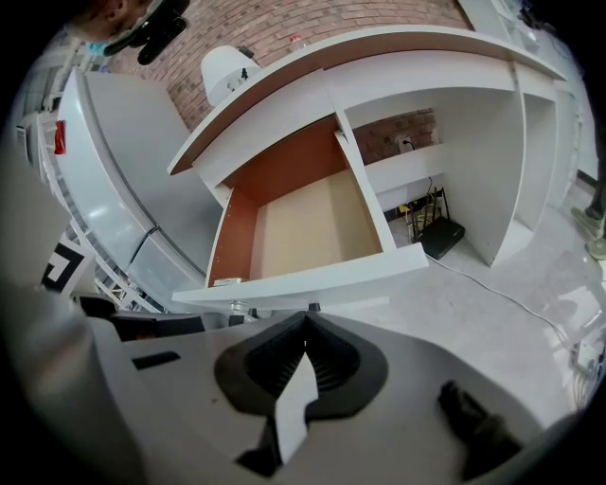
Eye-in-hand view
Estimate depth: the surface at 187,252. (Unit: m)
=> About 0.426 m.
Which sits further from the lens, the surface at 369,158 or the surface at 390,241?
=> The surface at 369,158.
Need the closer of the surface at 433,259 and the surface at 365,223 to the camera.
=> The surface at 365,223.
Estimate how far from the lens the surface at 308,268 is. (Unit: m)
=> About 0.262 m.
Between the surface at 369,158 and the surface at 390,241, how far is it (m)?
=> About 0.802 m.
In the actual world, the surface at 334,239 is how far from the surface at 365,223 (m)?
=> About 0.064 m.
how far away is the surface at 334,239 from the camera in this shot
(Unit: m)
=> About 0.262 m.
